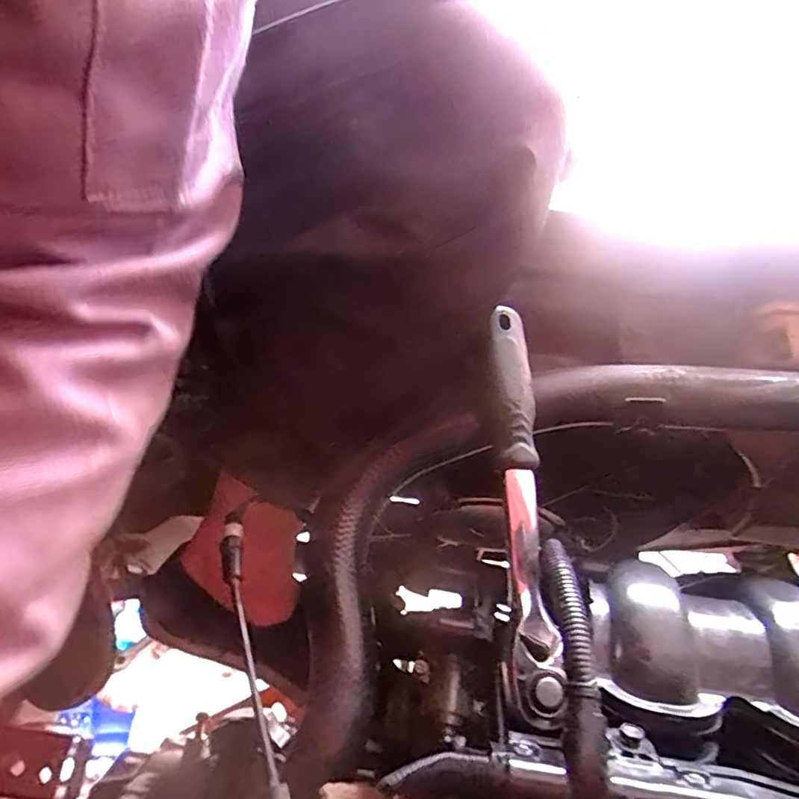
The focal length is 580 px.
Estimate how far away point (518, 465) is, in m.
0.339
